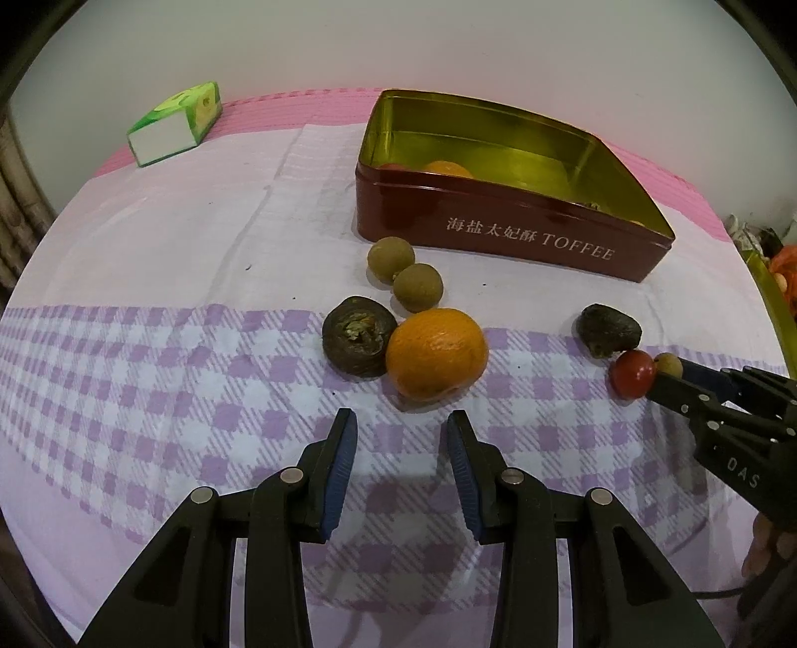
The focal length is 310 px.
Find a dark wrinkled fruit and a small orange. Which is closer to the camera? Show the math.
Dark wrinkled fruit: at (358, 329), depth ≈ 12.9 cm
Small orange: at (438, 352), depth ≈ 10.8 cm
Depths: 10.8 < 12.9
Answer: small orange
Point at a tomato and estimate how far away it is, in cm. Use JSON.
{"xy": [632, 374], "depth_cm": 13.0}
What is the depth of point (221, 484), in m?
0.109
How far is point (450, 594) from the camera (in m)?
0.094
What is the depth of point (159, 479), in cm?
10.3
